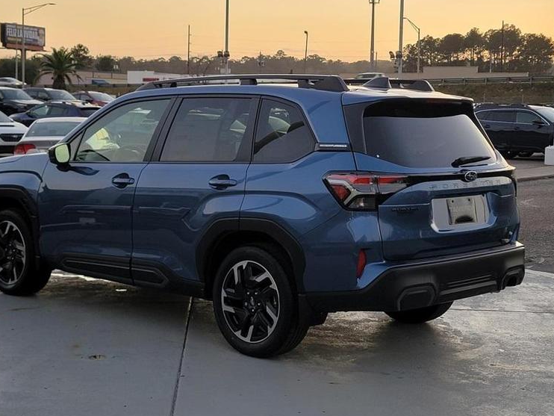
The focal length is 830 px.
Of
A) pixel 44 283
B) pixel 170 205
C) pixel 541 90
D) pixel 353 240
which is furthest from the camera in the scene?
pixel 541 90

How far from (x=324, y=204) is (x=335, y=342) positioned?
142 cm

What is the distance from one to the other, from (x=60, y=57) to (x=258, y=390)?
78.6 metres

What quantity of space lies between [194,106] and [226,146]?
528 mm

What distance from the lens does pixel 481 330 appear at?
6461 millimetres

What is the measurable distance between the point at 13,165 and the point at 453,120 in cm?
384

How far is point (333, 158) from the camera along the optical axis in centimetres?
511

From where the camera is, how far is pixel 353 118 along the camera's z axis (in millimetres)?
5198

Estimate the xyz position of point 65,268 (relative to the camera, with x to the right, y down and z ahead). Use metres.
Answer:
(-1.74, 0.50, 6.81)

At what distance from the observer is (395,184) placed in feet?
16.4

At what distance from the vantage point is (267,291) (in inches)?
216

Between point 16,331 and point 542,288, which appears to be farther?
point 542,288

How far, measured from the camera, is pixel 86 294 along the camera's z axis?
7450 millimetres

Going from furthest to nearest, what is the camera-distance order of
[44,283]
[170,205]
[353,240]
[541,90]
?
[541,90] > [44,283] > [170,205] > [353,240]

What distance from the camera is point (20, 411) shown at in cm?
458

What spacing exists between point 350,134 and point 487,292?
4.60 ft

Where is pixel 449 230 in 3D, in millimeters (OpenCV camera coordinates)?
(1080, 140, 5253)

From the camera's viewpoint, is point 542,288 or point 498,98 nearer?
point 542,288

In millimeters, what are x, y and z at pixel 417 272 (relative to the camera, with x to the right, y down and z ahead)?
(841, 388, 5017)

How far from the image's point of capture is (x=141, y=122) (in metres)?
6.46

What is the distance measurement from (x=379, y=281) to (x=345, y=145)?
85 cm

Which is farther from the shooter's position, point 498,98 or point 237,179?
point 498,98

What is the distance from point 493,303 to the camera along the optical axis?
7.34 meters
